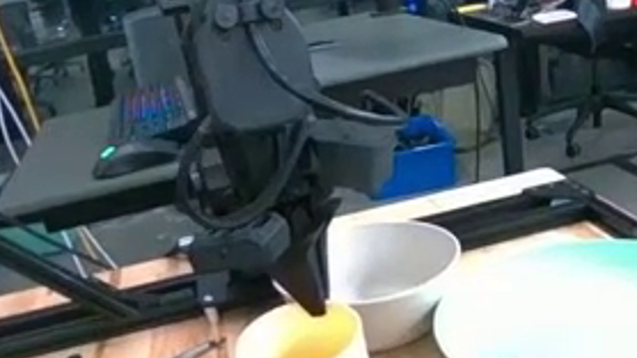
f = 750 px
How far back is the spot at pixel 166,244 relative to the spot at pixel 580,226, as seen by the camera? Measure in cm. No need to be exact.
Roughly 28 centimetres.
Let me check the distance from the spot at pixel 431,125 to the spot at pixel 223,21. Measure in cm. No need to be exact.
Roughly 311 centimetres.
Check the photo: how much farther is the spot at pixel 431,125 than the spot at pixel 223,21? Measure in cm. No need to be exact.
Roughly 306 centimetres.
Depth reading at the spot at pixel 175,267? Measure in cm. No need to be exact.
Roughly 86 centimetres.
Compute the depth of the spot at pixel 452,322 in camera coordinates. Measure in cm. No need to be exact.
Roughly 60 centimetres.
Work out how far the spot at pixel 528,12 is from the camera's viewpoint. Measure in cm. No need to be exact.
Roughly 255 centimetres.
